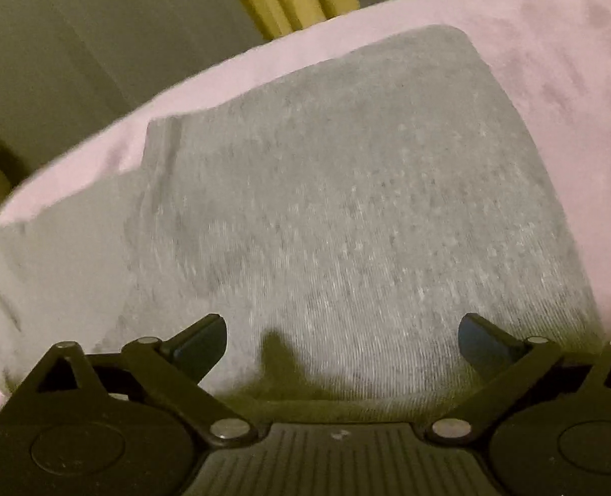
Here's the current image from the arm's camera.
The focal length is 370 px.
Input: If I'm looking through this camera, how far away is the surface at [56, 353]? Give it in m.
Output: 0.079 metres.
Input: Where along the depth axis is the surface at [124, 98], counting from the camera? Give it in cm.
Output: 115.2 centimetres.
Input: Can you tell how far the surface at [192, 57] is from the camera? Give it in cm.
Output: 105.3 centimetres.
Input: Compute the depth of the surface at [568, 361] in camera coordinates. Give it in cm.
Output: 7.3 centimetres.
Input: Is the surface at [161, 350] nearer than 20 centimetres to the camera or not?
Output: Yes.
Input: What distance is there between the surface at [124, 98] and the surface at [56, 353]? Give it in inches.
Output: 52.8 inches.
